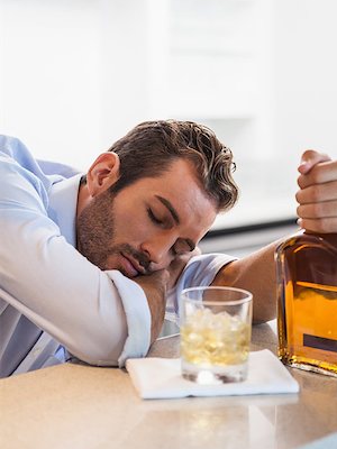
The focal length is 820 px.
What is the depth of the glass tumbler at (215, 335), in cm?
101.7
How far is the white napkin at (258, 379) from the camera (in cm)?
102.5
